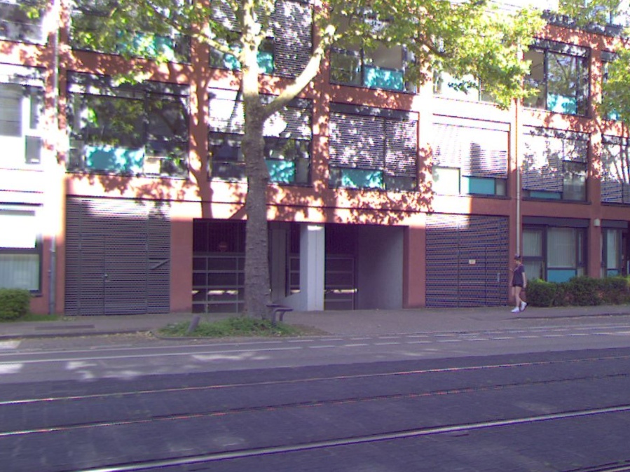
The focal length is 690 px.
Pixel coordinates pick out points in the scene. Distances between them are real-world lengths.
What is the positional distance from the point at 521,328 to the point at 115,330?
9253 mm

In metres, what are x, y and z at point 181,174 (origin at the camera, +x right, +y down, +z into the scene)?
(-3.77, -1.69, 20.53)

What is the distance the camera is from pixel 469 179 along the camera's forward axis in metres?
24.1

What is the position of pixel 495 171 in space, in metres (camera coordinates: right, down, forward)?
(6.54, -2.24, 24.36)

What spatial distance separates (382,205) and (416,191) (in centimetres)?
136

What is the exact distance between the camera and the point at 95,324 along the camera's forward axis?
1651cm

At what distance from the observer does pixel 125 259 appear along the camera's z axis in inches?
792

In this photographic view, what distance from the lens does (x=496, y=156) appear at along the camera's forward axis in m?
24.3

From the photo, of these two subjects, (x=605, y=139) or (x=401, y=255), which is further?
(x=605, y=139)

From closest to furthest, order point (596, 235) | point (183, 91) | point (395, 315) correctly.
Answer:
point (395, 315)
point (183, 91)
point (596, 235)

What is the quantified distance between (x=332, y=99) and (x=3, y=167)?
9544 millimetres

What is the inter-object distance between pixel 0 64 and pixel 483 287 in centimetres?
1605

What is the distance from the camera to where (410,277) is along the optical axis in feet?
75.6

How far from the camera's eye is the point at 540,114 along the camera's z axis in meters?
25.0

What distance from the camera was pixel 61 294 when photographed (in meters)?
19.5

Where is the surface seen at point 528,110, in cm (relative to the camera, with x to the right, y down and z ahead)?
(788, -448, 2479)

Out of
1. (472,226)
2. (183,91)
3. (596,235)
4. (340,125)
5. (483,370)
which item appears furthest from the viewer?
(596,235)

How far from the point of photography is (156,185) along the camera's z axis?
2036 centimetres

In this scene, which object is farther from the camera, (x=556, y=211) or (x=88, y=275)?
(x=556, y=211)

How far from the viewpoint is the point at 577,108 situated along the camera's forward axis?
1022 inches

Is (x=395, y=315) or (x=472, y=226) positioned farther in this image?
(x=472, y=226)

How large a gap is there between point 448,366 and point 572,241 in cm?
1879

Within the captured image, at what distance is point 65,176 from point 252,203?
244 inches
